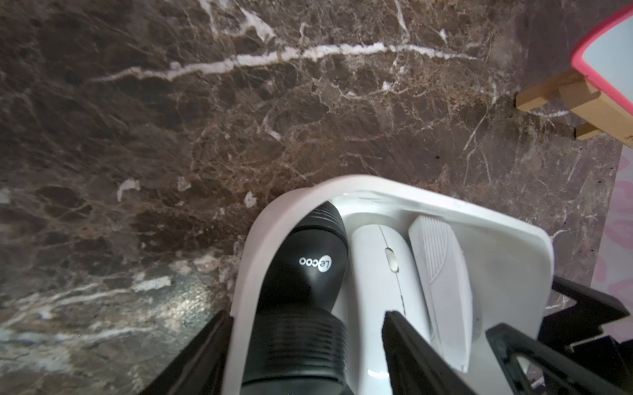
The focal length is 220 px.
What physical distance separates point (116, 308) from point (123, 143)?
8.1 cm

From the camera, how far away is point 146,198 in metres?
0.115

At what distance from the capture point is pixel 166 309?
126mm

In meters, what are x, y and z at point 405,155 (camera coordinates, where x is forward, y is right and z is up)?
(0.183, 0.079, 0.032)

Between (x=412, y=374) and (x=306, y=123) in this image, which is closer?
(x=412, y=374)

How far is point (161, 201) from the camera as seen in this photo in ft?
0.387

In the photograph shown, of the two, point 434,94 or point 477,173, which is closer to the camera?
point 434,94

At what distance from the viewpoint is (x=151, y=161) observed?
0.374 feet

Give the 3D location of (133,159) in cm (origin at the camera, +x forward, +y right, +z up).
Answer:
(11.1, -8.8, 1.8)

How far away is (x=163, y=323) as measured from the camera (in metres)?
0.127

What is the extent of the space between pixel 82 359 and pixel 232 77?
0.160m

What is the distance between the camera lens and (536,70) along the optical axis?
0.789 ft

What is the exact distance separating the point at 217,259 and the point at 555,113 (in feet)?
1.321

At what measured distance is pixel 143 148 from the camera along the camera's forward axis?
0.367 ft

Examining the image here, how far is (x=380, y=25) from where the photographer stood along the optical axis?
156 mm

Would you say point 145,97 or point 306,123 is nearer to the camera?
point 145,97

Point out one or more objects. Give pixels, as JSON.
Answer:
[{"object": "black mouse", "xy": [308, 260]}]

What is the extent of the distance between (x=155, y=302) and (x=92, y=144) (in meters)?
0.082
